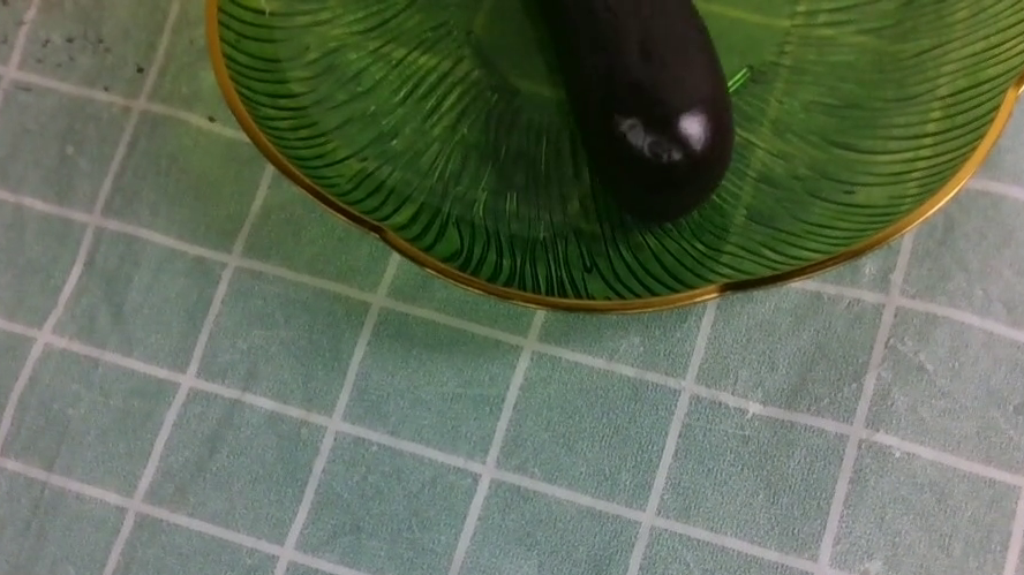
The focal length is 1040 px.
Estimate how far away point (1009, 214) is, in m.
0.300
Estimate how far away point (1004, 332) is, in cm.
29.2
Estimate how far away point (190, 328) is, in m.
0.314
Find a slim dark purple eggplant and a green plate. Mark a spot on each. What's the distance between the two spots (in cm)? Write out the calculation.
Slim dark purple eggplant: pixel (631, 44), depth ≈ 28.2 cm
Green plate: pixel (396, 99), depth ≈ 32.4 cm
Difference in the image plane ≈ 6.9 cm
Depth difference = 32.4 - 28.2 = 4.2 cm
Total distance = √(difference in the image plane² + depth difference²) = √(6.9² + 4.2²) = 8.1 cm
